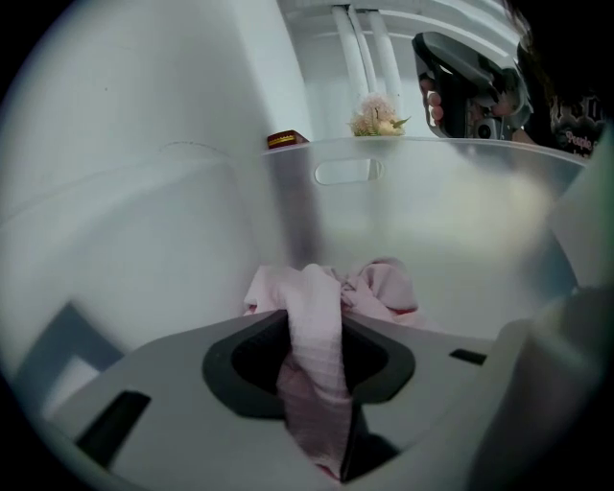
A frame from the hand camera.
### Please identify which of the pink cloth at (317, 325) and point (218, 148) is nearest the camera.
the pink cloth at (317, 325)

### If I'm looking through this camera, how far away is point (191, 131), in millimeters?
It's about 88 millimeters away.

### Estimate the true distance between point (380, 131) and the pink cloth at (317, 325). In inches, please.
It's about 13.3 inches.

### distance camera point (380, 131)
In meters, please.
It's roughly 0.227 meters from the lens.

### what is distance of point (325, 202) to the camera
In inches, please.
Approximately 7.1 inches.

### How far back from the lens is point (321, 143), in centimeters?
I'd say 14.3 centimeters.

